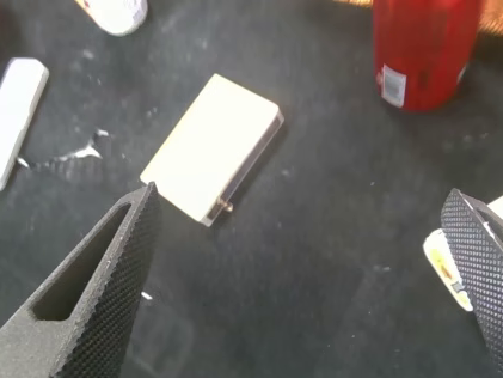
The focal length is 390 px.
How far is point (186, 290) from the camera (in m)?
0.274
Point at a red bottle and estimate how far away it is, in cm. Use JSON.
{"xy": [424, 29], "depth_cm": 19.3}
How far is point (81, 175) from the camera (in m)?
0.326
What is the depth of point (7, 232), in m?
0.334
